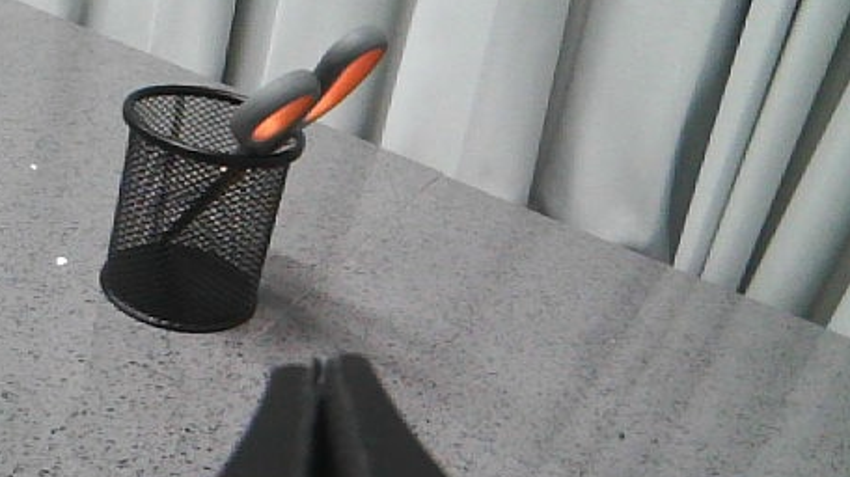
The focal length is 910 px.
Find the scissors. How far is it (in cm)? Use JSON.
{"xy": [299, 97], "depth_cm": 37.1}
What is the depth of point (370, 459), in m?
0.087
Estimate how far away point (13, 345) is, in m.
0.402
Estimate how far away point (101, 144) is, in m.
0.617
